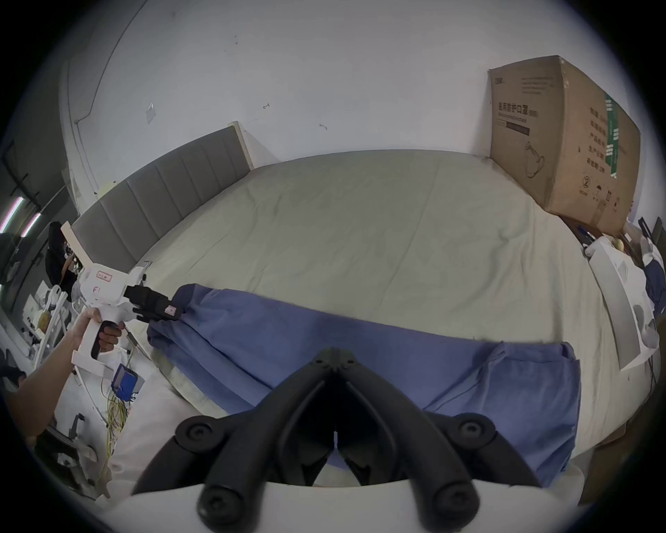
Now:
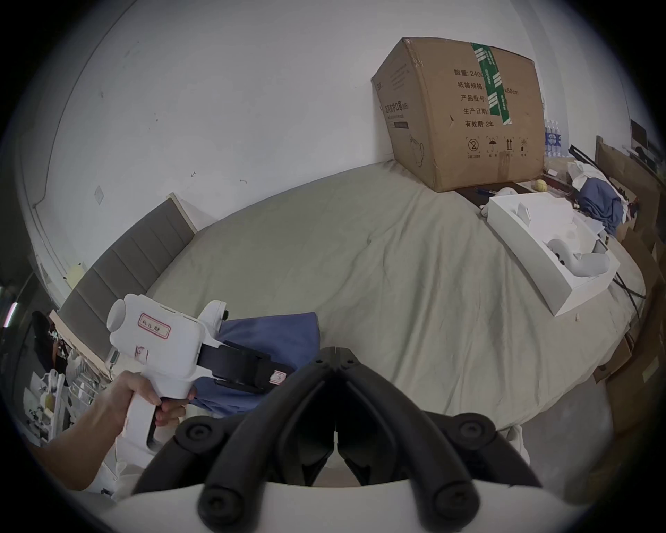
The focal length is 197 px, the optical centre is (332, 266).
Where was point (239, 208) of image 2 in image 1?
[309, 154]
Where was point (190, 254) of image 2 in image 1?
[246, 188]
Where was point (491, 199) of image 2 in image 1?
[598, 243]
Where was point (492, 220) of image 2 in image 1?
[596, 264]
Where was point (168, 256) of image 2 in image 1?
[216, 186]
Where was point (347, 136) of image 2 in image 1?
[450, 116]
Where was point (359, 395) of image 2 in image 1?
on the gripper
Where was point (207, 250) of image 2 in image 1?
[271, 187]
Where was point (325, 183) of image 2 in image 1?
[421, 156]
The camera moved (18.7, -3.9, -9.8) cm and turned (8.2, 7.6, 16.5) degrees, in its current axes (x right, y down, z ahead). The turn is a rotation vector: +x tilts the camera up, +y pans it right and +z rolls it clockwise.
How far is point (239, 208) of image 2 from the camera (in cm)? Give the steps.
Match in image 1: (309, 154)
Lens distortion: too large to triangulate
Depth: about 123.2 cm
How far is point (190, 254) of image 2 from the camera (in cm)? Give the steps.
Match in image 1: (246, 188)
Lens distortion: too large to triangulate
Depth: about 89.7 cm
